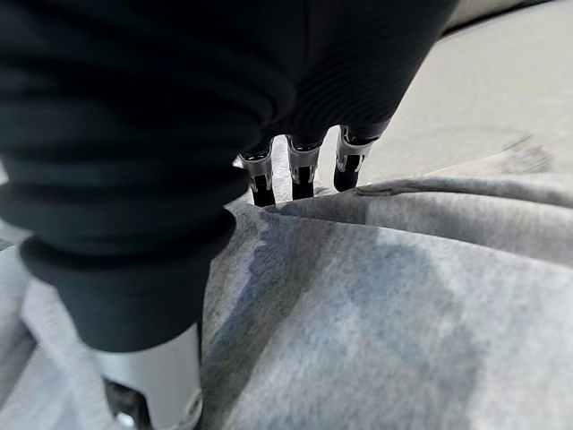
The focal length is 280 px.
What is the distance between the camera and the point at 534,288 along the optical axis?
99 millimetres

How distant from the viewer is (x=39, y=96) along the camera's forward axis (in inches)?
1.61

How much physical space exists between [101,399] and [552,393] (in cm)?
15.6

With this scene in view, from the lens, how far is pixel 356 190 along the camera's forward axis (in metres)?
0.12

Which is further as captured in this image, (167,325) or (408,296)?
(408,296)

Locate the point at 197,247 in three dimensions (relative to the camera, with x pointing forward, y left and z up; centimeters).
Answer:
(6.0, 1.6, -0.4)

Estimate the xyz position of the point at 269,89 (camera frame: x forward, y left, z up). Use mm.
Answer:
(63, 1, 31)

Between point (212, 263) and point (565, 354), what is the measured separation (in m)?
0.12

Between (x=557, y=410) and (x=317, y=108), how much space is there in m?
0.11

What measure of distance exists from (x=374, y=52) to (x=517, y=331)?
0.10 meters

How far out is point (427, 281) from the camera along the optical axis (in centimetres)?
11.2

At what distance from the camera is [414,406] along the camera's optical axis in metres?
0.09

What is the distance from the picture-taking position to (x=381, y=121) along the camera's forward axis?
0.11 m

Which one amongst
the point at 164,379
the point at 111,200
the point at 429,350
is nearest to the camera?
the point at 111,200

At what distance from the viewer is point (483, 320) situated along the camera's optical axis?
0.325ft

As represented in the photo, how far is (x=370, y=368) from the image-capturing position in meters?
0.10

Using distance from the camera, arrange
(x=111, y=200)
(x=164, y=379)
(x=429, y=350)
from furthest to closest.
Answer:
(x=429, y=350) → (x=164, y=379) → (x=111, y=200)

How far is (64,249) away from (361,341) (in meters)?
0.10

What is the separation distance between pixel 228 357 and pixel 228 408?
0.02 m

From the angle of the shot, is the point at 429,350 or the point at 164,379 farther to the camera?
the point at 429,350

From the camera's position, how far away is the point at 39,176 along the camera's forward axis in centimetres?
4.7

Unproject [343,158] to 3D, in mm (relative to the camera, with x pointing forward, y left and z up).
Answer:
(136, -34, 34)

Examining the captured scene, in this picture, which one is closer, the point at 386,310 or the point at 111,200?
the point at 111,200
